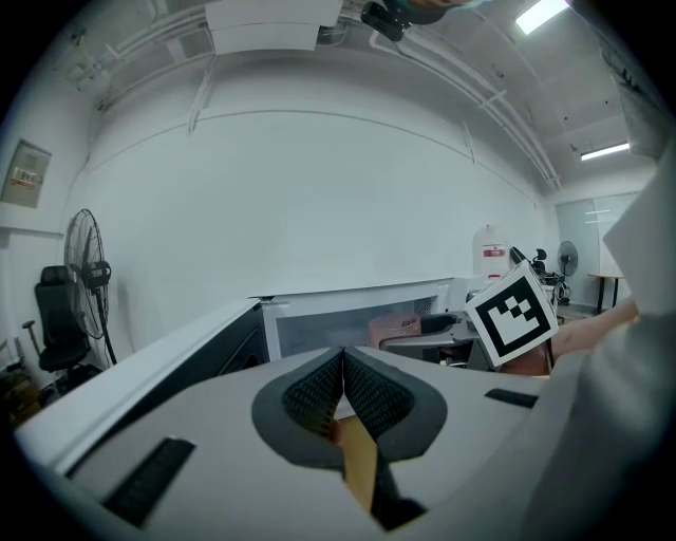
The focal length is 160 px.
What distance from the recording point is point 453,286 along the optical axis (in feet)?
0.864

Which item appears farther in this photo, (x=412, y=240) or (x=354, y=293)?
(x=412, y=240)

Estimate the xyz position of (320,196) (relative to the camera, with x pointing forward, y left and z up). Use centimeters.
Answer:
(86.1, 10.5, 42.4)

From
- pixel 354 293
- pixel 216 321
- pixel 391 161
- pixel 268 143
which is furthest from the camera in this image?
pixel 391 161

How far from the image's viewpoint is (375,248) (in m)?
0.953

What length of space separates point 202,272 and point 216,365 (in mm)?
933

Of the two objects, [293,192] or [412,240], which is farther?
[412,240]

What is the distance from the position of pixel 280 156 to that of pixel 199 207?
548 mm

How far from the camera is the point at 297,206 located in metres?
0.832

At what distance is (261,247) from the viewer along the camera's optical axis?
2.606ft

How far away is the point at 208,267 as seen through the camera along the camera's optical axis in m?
0.722

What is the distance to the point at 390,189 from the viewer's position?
0.968m

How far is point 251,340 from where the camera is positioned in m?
0.126

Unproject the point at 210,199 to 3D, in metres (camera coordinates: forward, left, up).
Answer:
(0.703, 0.712, 0.394)

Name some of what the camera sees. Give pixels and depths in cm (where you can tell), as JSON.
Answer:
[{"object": "wall", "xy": [316, 201], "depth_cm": 85.6}, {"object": "cup", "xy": [401, 322]}]

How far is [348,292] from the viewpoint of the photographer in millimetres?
206

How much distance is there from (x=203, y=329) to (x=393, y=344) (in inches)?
6.75

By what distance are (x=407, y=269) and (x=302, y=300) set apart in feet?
3.160
